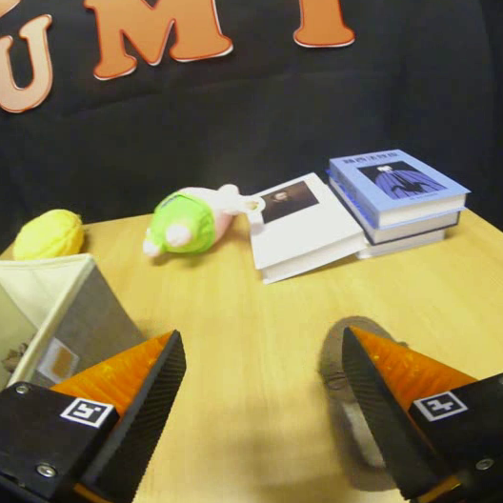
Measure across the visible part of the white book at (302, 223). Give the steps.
Actual size ≈ 15.8 cm
Opposite edges: (251, 243), (345, 208)
Size in the image = √((345 - 251)² + (243 - 208)²) = 100 px
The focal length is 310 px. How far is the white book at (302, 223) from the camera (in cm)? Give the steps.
Distance from the camera = focal length · actual size / size in the image = 310 · 15.8 / 100 = 49.0 cm
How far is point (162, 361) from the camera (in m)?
0.106
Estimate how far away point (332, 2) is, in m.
0.589
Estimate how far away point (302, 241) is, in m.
0.433
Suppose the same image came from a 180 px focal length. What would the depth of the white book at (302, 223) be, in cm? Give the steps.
Distance from the camera = focal length · actual size / size in the image = 180 · 15.8 / 100 = 28.4 cm
